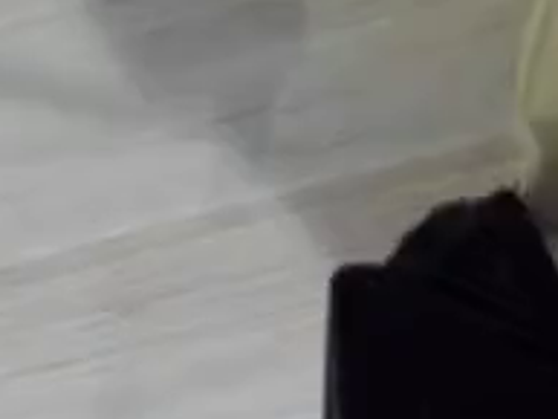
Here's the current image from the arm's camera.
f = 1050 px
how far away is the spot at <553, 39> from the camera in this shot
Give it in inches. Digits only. 7.3
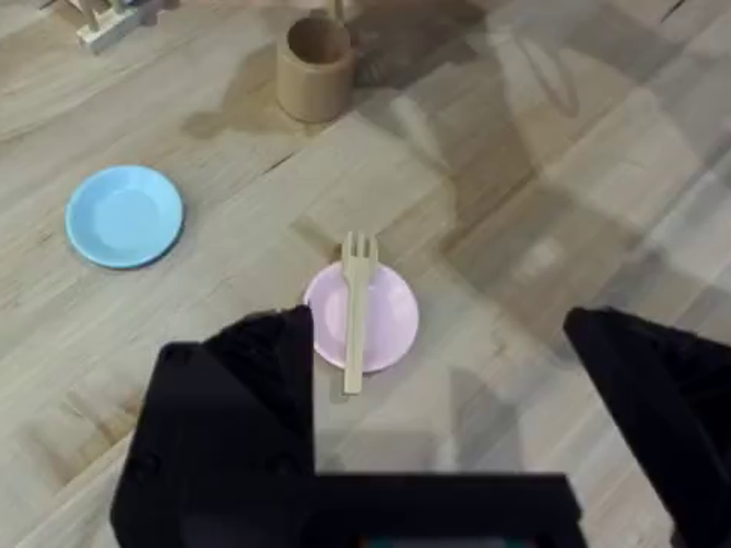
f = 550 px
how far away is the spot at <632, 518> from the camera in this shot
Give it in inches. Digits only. 14.4
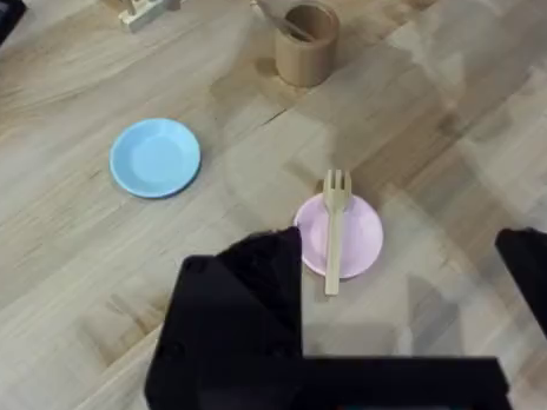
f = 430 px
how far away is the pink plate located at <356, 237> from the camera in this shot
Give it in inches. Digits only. 14.7
